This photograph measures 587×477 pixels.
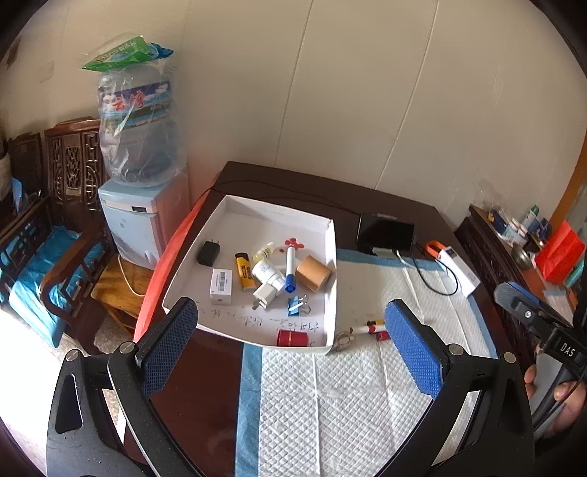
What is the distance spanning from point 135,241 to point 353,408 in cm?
76.6

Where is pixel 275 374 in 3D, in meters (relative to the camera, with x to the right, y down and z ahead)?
(-0.021, 0.184, 0.269)

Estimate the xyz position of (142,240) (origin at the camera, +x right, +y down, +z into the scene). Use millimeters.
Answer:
(-491, 3, 633)

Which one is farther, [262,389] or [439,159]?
[439,159]

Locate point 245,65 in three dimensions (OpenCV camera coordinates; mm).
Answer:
(-137, -528, 525)

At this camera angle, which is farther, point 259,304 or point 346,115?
point 346,115

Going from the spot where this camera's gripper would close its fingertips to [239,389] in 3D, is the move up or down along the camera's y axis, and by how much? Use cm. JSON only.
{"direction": "down", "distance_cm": 16.1}

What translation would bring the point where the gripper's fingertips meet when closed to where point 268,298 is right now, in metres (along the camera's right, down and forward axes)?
(-0.034, 0.053, 0.201)

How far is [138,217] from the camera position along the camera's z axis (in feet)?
1.88

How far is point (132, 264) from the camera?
2.420 feet

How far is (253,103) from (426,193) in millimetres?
733

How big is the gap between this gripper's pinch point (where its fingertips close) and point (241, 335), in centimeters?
21.3

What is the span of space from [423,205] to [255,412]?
874 mm

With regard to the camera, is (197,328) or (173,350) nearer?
(173,350)

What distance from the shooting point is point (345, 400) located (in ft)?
0.83

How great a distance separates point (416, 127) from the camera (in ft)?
2.05

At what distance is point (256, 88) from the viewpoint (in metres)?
0.58

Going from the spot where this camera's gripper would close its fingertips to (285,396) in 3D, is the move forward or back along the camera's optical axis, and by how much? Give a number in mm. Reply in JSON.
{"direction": "forward", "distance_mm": 117}

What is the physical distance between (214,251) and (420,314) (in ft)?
1.39

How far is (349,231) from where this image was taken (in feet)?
1.78

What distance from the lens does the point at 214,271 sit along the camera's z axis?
1.107ft

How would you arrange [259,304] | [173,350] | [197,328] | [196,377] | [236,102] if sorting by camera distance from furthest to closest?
1. [236,102]
2. [259,304]
3. [197,328]
4. [196,377]
5. [173,350]

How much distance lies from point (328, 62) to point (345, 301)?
0.65m

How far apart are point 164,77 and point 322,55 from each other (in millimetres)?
452

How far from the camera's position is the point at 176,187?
0.67m

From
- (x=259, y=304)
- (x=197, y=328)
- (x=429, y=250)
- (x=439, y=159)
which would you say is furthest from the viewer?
(x=439, y=159)

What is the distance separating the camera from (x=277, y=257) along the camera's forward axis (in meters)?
0.43
